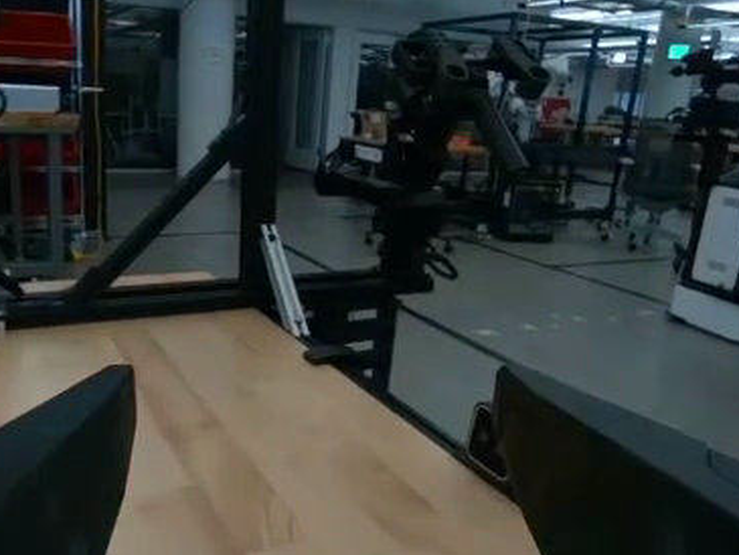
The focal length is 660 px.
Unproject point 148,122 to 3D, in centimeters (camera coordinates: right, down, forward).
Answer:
(-184.1, -129.5, 527.6)

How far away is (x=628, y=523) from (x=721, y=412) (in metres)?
3.083

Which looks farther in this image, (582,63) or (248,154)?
(582,63)

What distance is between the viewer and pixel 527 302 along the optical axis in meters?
3.971

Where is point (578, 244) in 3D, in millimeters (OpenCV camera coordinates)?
(1554, -252, 5284)

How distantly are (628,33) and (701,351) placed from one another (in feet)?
10.527

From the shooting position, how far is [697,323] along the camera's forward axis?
3.951m

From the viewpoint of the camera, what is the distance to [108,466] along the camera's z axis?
3.42 inches

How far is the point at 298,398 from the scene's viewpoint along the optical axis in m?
0.595

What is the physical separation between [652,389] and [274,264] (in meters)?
2.555

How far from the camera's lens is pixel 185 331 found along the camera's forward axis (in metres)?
0.721

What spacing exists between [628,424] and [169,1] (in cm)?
582.7

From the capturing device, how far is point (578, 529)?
89 millimetres

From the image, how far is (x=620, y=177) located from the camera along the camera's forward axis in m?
5.509

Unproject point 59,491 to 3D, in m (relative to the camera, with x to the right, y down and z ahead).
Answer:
(-0.035, 0.025, 0.070)

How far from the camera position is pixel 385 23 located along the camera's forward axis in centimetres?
562.5

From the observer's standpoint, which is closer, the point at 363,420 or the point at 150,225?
the point at 363,420

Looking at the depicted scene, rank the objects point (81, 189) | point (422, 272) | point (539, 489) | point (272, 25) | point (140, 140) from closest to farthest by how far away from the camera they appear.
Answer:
1. point (539, 489)
2. point (272, 25)
3. point (422, 272)
4. point (81, 189)
5. point (140, 140)

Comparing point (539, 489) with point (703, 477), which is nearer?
point (703, 477)

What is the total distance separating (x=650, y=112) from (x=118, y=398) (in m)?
6.247

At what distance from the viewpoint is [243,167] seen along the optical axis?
0.785 metres

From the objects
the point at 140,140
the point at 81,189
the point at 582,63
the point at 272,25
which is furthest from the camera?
the point at 582,63

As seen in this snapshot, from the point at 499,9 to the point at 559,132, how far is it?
134.3 cm
